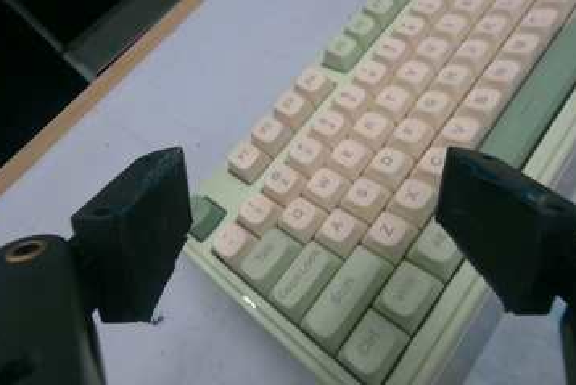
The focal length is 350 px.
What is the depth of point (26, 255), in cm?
6.9
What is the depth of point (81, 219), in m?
0.069
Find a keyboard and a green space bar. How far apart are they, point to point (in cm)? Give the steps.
Keyboard: pixel (485, 74), depth: about 16.4 cm
Green space bar: pixel (525, 121), depth: about 14.5 cm
Difference in the image plane: about 2.7 cm
Depth difference = 16.4 - 14.5 = 1.9 cm
Distance = sqrt(difference in the image plane^2 + depth difference^2) = sqrt(2.7^2 + 1.9^2) = 3.3 cm
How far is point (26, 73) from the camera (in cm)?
131.6
